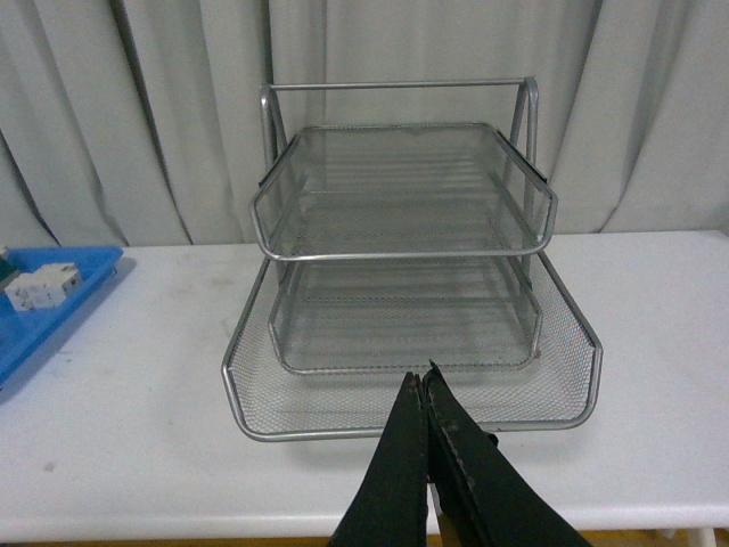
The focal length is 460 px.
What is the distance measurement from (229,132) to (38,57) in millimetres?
255

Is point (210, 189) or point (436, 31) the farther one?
point (210, 189)

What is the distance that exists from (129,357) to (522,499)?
54.9 centimetres

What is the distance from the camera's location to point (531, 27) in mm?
568

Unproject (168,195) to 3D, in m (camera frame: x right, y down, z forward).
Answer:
(-0.304, -0.129, 0.697)

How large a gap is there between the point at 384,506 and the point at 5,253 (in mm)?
840

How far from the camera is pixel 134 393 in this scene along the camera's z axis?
47.2 centimetres

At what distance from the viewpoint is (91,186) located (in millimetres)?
692

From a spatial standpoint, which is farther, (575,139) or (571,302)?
(575,139)

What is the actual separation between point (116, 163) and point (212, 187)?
14.0 centimetres

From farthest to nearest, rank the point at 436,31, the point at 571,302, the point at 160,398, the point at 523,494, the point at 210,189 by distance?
the point at 210,189 > the point at 436,31 > the point at 160,398 > the point at 571,302 > the point at 523,494

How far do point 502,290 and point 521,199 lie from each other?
0.569 ft

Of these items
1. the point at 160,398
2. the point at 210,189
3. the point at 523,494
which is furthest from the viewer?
the point at 210,189

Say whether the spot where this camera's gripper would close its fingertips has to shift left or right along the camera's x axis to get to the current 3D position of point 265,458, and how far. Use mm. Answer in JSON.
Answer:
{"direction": "left", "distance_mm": 95}

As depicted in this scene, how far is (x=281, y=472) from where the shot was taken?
38.7 cm

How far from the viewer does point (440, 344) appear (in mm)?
523

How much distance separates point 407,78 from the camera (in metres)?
0.60

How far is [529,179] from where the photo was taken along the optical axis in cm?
44.8

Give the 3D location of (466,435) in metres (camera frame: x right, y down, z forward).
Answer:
(0.017, 0.026, 0.076)

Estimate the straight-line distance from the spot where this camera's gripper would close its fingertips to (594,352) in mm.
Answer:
262

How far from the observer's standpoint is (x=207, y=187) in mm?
687

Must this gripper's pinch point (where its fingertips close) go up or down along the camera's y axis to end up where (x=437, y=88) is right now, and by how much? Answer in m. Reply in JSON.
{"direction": "up", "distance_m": 0.280}

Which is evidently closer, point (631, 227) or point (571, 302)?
point (571, 302)

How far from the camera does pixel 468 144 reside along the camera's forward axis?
2.134 feet

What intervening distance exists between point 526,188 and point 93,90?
571 millimetres

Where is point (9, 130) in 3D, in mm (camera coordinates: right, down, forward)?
(-507, -212, 641)

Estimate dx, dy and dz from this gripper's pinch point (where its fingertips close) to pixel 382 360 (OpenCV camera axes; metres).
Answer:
(0.011, 0.068, 0.403)
